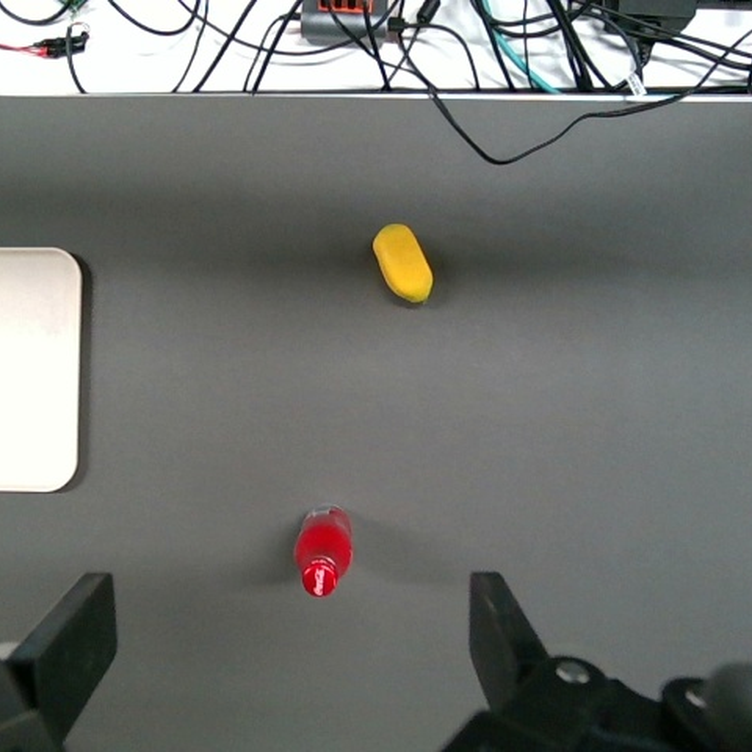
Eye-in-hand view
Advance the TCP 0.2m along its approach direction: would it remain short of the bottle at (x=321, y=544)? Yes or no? yes
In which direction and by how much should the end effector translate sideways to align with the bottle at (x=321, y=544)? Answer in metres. right by 0.006
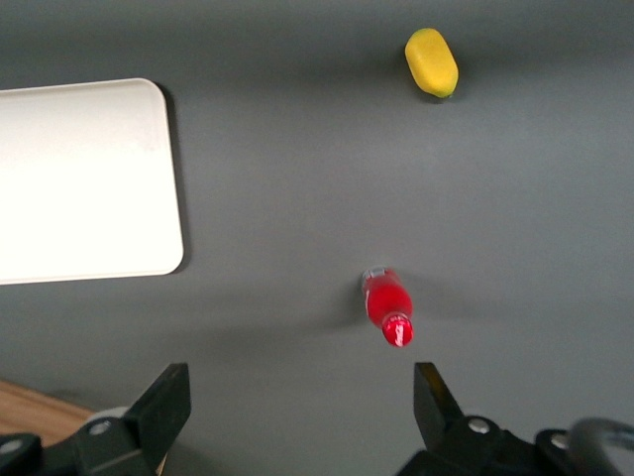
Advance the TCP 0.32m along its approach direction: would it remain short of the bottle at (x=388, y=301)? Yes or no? no
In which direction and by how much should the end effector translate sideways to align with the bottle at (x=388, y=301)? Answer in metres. right by 0.080
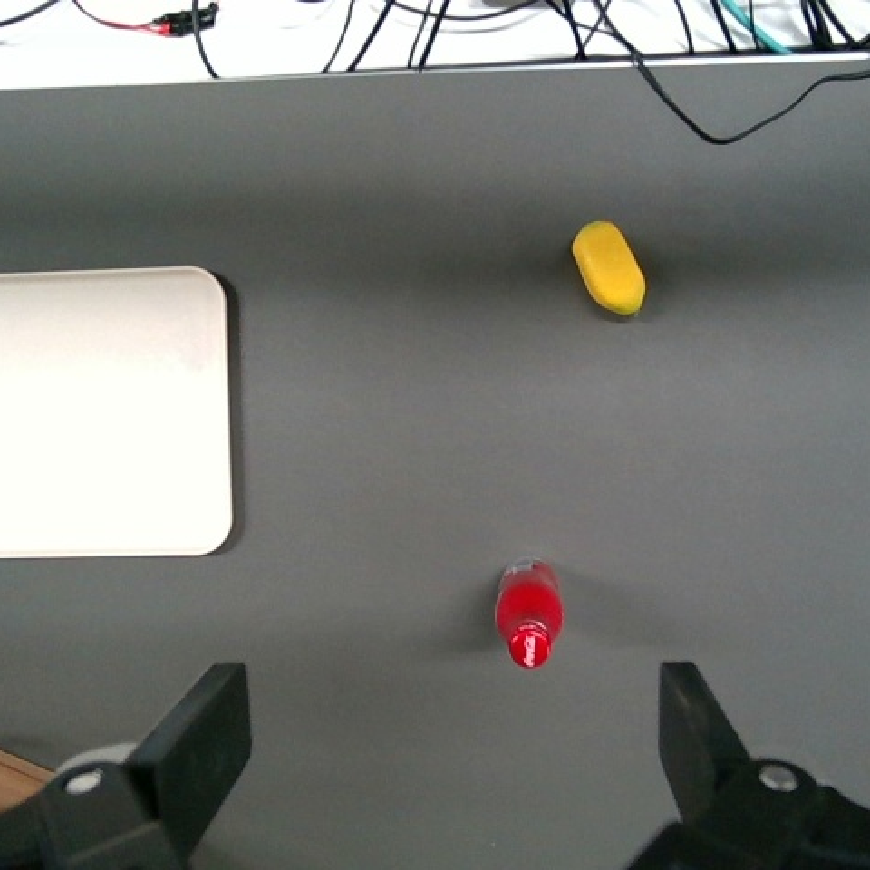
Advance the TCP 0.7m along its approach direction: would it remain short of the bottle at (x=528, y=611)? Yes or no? no
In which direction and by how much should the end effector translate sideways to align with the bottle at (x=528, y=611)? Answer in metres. right by 0.035
